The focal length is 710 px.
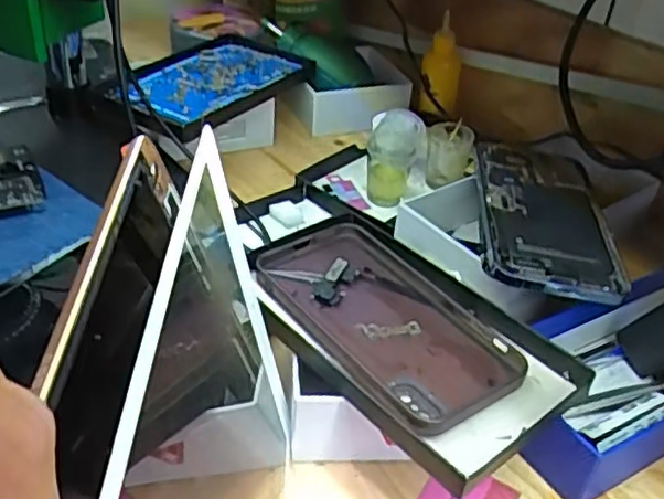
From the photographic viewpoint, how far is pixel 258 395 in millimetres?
340

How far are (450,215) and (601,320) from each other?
0.128 meters

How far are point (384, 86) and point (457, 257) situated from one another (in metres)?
0.237

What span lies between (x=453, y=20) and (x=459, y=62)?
4.2 centimetres

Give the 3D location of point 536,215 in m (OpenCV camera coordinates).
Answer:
(0.126, -0.021, 0.441)

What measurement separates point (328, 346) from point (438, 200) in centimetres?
17.3

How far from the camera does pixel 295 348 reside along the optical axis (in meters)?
0.355

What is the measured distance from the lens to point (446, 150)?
53.4cm

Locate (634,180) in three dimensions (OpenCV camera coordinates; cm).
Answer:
(21.1, -4.8, 49.6)

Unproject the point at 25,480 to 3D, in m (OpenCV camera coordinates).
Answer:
(-0.045, 0.034, 0.104)

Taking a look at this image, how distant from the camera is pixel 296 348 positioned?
0.354 metres

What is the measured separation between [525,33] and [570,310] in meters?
0.276

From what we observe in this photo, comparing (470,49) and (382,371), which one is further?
(470,49)

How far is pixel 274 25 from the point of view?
652 mm

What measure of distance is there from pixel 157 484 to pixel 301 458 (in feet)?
0.262

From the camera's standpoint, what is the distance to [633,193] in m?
0.504

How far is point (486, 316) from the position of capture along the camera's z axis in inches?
14.66

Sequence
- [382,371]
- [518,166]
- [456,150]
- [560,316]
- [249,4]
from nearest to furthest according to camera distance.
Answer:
[382,371] → [560,316] → [518,166] → [456,150] → [249,4]

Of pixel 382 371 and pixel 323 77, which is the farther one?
pixel 323 77

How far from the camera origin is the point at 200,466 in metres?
0.367

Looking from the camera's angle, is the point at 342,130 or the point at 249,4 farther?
the point at 249,4

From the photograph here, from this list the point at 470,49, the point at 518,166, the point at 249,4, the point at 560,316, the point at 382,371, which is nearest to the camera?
the point at 382,371

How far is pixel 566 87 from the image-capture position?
52.1cm
